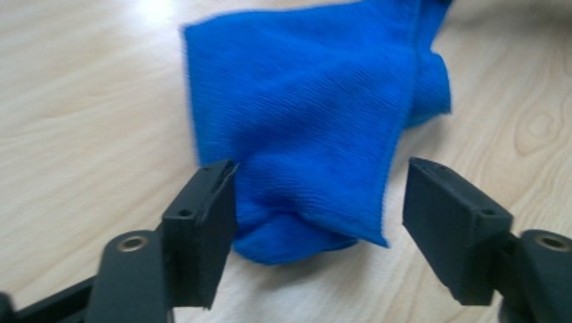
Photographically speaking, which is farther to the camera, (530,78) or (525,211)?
(530,78)

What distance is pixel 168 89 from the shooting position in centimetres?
21.7

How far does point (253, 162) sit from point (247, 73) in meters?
0.046

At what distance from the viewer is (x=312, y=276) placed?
0.137m

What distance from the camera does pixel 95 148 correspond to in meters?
0.185

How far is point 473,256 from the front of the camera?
0.070 meters

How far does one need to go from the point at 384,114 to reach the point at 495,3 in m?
0.231

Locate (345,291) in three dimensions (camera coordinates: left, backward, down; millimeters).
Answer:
(-25, -133, 55)

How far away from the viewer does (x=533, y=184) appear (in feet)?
0.543

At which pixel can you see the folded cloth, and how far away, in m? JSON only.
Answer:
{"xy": [315, 120], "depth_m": 0.147}

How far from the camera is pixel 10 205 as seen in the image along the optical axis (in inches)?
6.38

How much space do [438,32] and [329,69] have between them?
0.509 feet

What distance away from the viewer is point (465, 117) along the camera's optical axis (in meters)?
0.196

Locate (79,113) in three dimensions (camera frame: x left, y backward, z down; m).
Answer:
(0.133, -0.204, -0.031)

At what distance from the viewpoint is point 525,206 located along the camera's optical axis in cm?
15.7

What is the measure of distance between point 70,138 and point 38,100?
0.167 feet

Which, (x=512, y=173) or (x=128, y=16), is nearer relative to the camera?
(x=512, y=173)

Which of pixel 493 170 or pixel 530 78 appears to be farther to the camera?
pixel 530 78
